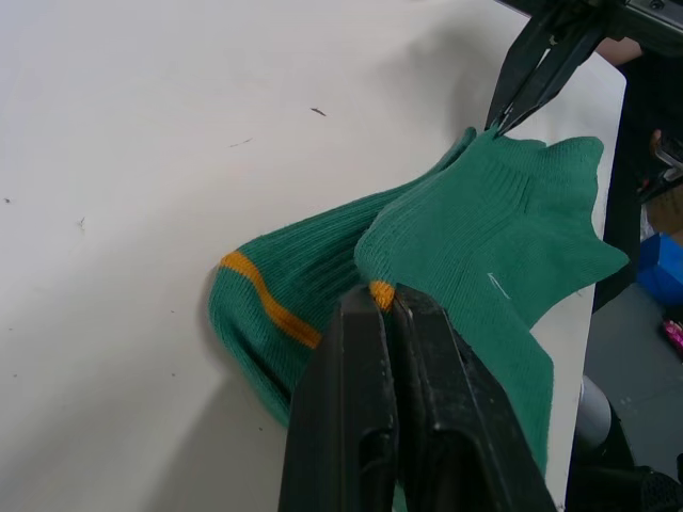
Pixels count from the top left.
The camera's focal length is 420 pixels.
Q: Please determine how far apart the spot at column 97, row 440 and the spot at column 551, row 69 are.
A. 22.6 cm B. 11.0 cm C. 15.7 cm D. 7.6 cm
A: A. 22.6 cm
Q: The spot at column 323, row 89 is how far from the camera?
A. 10.1 cm B. 19.5 cm
A: B. 19.5 cm
Q: Farther one, the spot at column 38, row 435 or the spot at column 569, row 186?
A. the spot at column 38, row 435 B. the spot at column 569, row 186
A: B. the spot at column 569, row 186
Q: Determine the distance from the spot at column 20, row 171 to the spot at column 569, row 186.
A. 43.6 cm B. 21.5 cm
A: B. 21.5 cm
Q: Distance of the spot at column 374, row 132 relative to the spot at column 38, row 435?
A. 7.4 cm B. 16.1 cm C. 35.1 cm
A: B. 16.1 cm
Q: Tell me the distance from the viewpoint to the spot at column 374, row 132.
A. 19.3 cm B. 11.5 cm C. 6.9 cm
A: A. 19.3 cm
